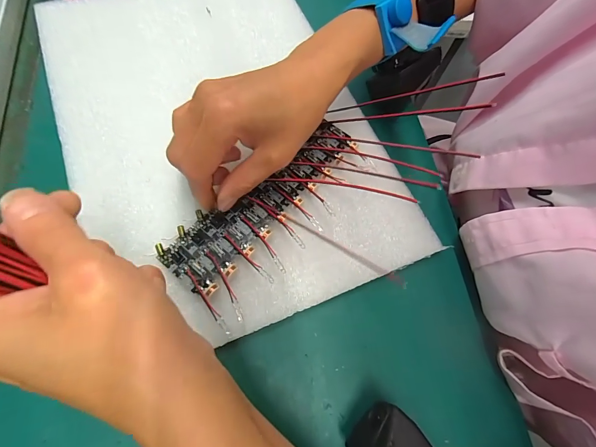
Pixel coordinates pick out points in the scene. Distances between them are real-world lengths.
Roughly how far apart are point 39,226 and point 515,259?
222mm

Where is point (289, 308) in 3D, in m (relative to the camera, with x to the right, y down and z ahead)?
(-0.005, 0.052, 0.210)

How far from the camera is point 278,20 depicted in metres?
0.30

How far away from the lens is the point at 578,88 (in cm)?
17.1

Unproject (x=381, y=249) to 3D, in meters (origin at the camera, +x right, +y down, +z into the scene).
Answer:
(0.056, 0.017, 0.229)

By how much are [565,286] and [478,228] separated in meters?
0.06

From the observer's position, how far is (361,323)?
22.1 centimetres

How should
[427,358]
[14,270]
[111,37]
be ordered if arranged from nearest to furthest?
1. [14,270]
2. [427,358]
3. [111,37]

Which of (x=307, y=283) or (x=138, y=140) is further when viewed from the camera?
(x=138, y=140)

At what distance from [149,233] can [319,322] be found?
0.400 feet

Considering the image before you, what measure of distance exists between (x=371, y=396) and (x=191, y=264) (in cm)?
13.4

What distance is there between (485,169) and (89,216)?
10.14 inches

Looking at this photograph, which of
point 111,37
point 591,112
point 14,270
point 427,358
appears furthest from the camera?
point 111,37

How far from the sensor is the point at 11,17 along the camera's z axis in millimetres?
270

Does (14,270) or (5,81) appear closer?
(14,270)

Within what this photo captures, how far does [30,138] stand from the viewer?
0.812 ft

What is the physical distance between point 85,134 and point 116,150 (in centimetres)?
2.7

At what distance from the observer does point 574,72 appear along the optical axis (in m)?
0.18

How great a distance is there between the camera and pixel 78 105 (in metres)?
0.24

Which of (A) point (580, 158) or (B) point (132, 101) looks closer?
(A) point (580, 158)

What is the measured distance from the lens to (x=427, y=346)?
222mm

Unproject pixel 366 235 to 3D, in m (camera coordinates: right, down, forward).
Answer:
(0.047, 0.008, 0.232)

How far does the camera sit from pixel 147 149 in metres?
0.24
